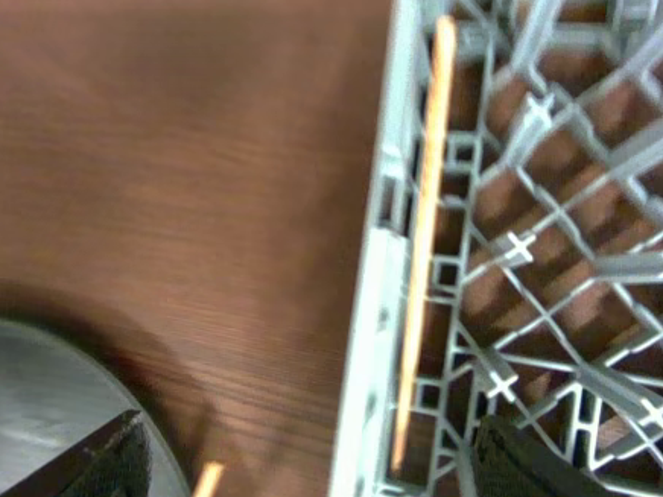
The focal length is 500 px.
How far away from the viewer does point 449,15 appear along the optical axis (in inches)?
11.13

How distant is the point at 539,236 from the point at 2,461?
39.3 cm

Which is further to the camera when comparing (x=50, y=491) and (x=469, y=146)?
(x=469, y=146)

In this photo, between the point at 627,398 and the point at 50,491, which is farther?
the point at 627,398

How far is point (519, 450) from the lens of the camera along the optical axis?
77 millimetres

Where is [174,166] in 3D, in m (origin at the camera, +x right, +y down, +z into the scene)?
(-0.108, -0.056, 0.333)

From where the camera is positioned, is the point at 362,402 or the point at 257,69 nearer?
the point at 362,402

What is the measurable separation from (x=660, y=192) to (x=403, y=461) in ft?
0.651

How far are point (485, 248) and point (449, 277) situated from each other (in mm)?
25

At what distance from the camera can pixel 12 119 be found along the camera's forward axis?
0.363 meters

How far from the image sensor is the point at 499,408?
26.7 centimetres

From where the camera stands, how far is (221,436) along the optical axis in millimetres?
311

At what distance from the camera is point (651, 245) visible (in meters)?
0.258

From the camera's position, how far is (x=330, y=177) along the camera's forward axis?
310 mm

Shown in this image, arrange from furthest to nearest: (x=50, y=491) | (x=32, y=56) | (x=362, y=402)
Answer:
(x=32, y=56), (x=362, y=402), (x=50, y=491)

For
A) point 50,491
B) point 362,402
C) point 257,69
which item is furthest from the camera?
point 257,69

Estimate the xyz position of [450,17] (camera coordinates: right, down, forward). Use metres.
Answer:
(0.067, -0.131, 0.284)

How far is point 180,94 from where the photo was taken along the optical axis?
336 millimetres

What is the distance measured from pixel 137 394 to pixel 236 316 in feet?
0.292

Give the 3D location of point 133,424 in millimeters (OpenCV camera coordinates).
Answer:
(-35, 31, 85)

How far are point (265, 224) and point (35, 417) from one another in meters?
0.218

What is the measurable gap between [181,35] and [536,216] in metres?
0.260

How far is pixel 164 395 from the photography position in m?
0.321
